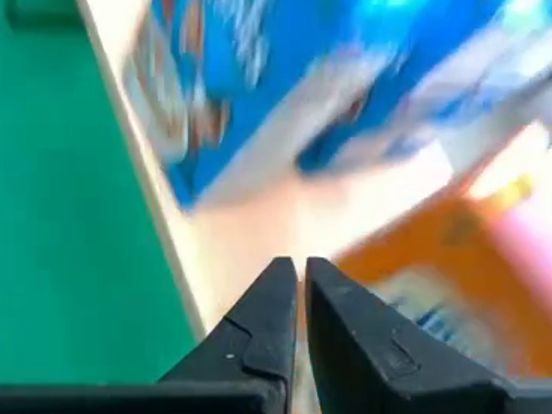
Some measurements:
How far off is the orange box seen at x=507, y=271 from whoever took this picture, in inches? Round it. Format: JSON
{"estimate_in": 4}
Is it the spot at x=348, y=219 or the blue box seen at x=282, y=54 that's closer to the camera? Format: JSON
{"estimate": "blue box seen at x=282, y=54"}
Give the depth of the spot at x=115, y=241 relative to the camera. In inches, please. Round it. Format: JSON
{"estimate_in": 13}
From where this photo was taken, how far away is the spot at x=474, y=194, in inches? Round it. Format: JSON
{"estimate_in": 4}
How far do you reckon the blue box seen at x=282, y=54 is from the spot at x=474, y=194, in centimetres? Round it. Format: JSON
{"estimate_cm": 7}
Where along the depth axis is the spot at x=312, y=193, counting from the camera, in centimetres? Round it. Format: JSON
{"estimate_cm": 25}
